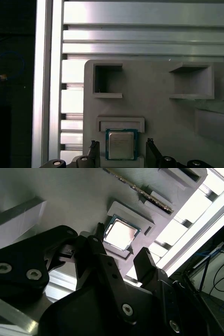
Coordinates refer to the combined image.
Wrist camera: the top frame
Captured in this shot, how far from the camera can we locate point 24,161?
1034 mm

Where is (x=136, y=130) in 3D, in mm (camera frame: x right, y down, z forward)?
(29, 55, 175)

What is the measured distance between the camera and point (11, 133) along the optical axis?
1047 mm

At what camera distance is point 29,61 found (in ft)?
3.547

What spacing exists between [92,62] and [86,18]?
0.081 metres

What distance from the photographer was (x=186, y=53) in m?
0.197

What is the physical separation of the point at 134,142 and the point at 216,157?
108 mm

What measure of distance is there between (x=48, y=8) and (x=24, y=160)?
1.174 m

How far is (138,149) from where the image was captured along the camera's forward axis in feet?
0.599

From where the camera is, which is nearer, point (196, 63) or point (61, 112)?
point (196, 63)

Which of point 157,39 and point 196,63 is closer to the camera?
point 196,63

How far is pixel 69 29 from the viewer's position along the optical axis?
0.205 m

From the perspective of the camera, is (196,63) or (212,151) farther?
(212,151)

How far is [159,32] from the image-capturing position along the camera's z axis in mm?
200

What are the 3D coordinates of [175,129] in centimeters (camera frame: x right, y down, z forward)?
(8.0, 5.7, 18.4)

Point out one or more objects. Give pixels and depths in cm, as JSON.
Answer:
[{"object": "cpu", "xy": [121, 144], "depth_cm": 17.1}, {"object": "tray", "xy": [159, 116], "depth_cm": 18.6}]

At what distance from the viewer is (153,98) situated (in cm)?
18.7

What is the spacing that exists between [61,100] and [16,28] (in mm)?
1172
